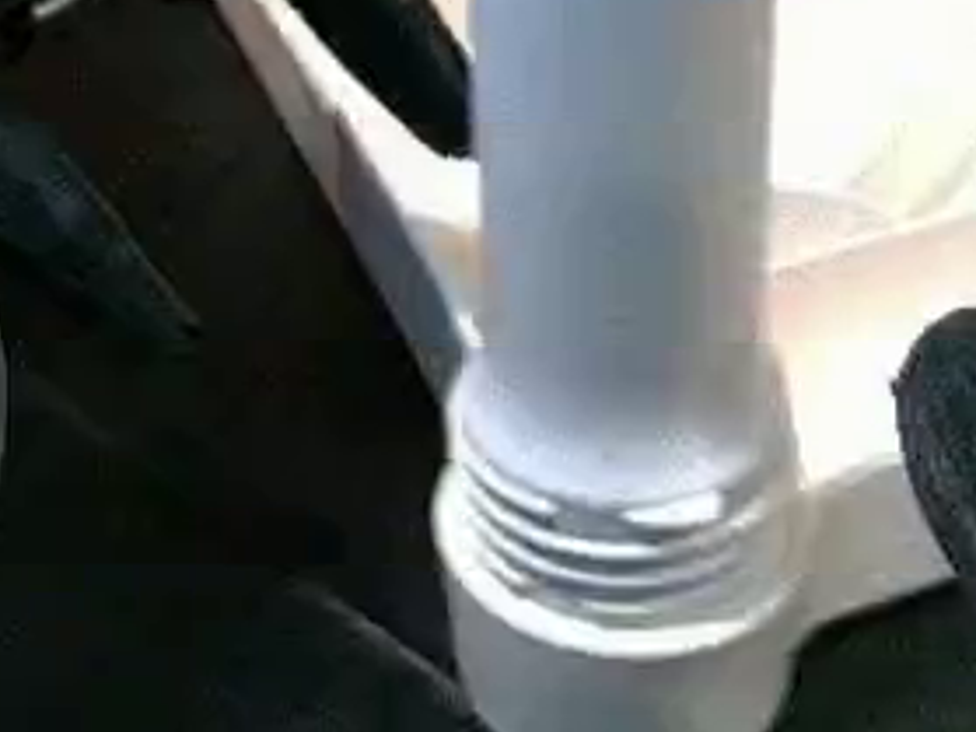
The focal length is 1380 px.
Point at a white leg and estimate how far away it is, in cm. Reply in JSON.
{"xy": [617, 516], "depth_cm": 19.5}
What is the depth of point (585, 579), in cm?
19.9
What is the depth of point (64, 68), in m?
0.469
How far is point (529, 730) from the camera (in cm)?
21.3
